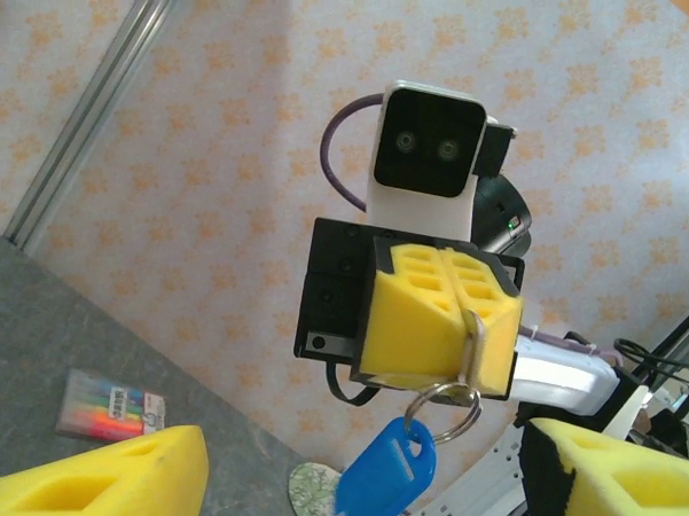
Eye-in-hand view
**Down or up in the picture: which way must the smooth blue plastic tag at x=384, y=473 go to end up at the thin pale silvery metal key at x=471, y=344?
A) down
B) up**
B

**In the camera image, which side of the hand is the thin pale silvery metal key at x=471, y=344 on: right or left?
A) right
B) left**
A

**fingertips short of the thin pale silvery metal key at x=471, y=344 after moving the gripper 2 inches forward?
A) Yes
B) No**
B

